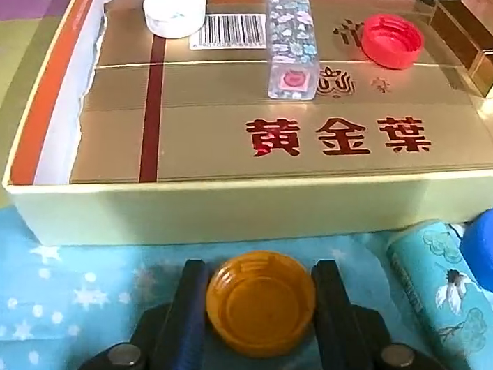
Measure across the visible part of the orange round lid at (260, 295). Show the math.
True span ≈ 3.0 cm
Opposite edges: (260, 250), (260, 357)
Apparent span = 357 - 250 = 107 px
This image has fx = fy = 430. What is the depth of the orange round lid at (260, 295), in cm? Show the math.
Depth = focal length * true span / apparent span = 430 * 3.0 / 107 = 12.1 cm
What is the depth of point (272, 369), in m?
0.112
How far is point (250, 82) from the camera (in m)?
0.185
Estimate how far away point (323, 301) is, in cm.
10.0
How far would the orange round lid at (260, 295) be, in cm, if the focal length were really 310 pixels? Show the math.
Depth = focal length * true span / apparent span = 310 * 3.0 / 107 = 8.7 cm
